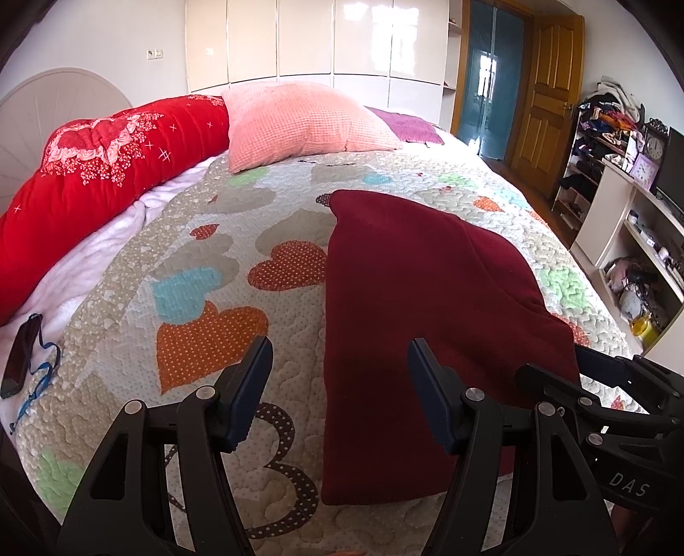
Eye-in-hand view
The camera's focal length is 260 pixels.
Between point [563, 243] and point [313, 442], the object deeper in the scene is point [563, 243].
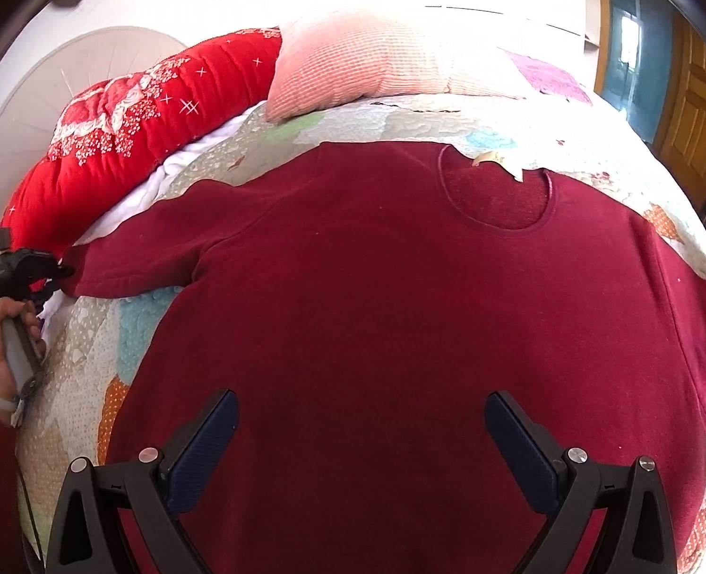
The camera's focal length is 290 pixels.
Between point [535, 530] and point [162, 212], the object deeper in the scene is point [162, 212].
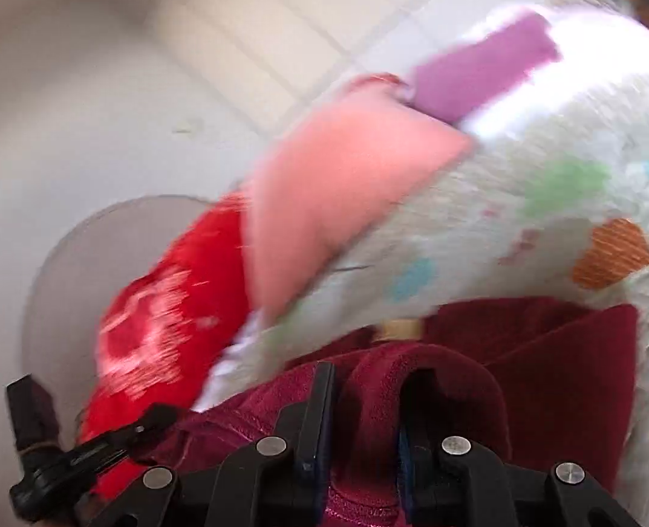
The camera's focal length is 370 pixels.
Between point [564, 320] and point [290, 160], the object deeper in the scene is point [290, 160].
